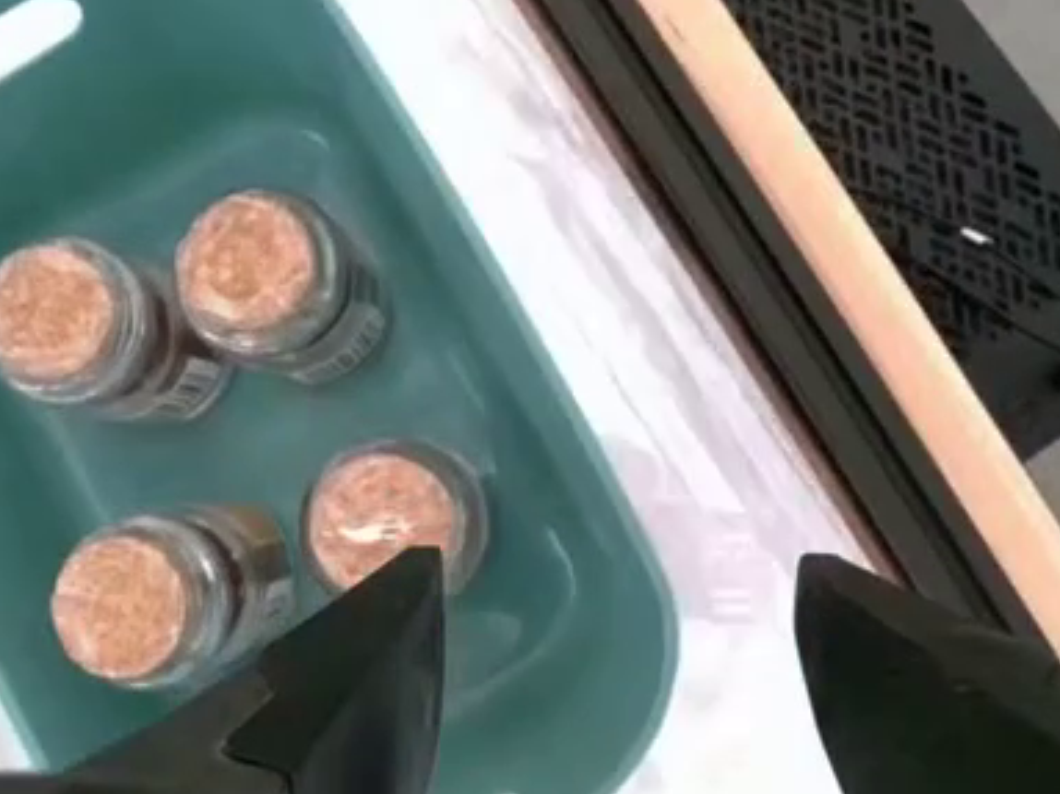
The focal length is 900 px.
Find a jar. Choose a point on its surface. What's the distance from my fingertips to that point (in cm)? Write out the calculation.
Where the fingertips would meet: pixel (627, 586), depth ≈ 10.9 cm
Jar: pixel (175, 585), depth ≈ 19.2 cm
Forward = object depth - fingertip depth = 19.2 - 10.9 = 8.3 cm
Right of the fingertips ≈ -8.9 cm
Down from the fingertips ≈ 1.4 cm
Total distance = √(forward² + right² + down²) = √(8.3² + (-8.9)² + 1.4²) = 12.2 cm
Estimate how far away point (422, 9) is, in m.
0.267
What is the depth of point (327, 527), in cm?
18.9
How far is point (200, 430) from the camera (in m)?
0.252
